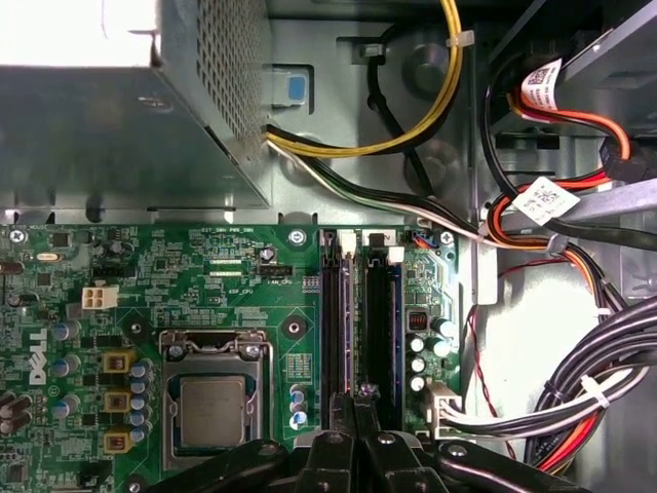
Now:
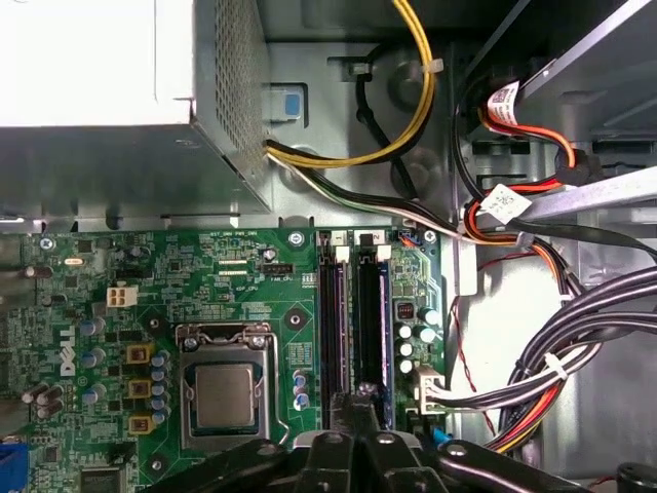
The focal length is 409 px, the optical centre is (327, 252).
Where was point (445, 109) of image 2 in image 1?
[465, 98]
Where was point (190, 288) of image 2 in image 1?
[177, 289]
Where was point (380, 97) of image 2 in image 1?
[394, 82]
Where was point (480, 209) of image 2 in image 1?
[509, 207]
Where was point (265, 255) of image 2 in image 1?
[262, 254]
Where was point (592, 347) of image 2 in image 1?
[639, 371]
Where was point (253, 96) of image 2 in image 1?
[250, 69]
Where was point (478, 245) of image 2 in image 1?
[500, 250]
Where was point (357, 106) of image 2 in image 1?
[368, 91]
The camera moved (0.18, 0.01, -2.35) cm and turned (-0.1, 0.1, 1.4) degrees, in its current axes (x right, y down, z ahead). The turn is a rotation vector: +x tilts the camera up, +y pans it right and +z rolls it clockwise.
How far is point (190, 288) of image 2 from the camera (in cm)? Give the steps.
Match in image 1: (177, 289)
Lens distortion: small
Corrected for the turn = (177, 289) rotated by (0.1, -0.1, -1.4) degrees = (177, 292)
Shift in x = 177 - 190 = -13 px
Pixels from centre = 177 - 327 = -150 px
Depth = (focal length · move right - pixels from centre · move ahead) / shift = (409 · 0.18 - (-150) · (-2.35)) / (-13) = (73.62 - 352.5) / (-13) = -278.88 / (-13) = 21.5 cm
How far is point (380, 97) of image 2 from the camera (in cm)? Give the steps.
Match in image 1: (394, 82)
Lens distortion: small
Corrected for the turn = (394, 82) rotated by (0.1, -0.1, -1.4) degrees = (389, 80)
Shift in y = 80 - 97 = -17 px
Pixels from centre = 80 - 252 = -172 px
Depth = (focal length · move down - pixels from centre · move ahead) / shift = (409 · 0.01 - (-172) · (-2.35)) / (-17) = (4.09 - 404.2) / (-17) = -400.11 / (-17) = 23.5 cm
